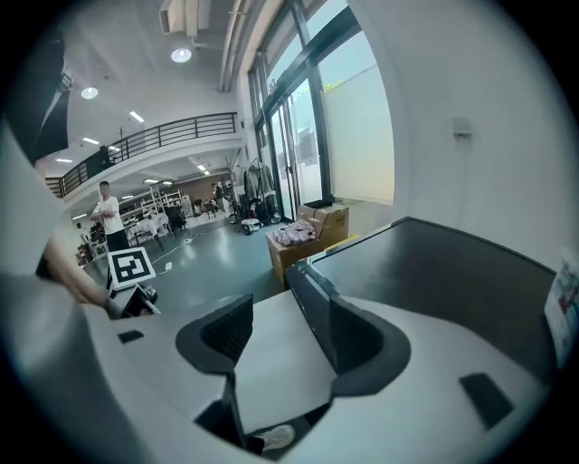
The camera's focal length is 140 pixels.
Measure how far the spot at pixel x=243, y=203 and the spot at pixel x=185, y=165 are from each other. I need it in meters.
3.21m
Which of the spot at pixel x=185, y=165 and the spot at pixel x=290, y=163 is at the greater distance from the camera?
the spot at pixel x=185, y=165
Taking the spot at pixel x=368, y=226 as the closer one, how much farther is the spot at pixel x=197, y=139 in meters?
2.14m
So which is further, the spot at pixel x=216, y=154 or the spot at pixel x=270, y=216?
the spot at pixel x=216, y=154
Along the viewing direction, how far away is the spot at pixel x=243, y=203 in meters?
3.43m
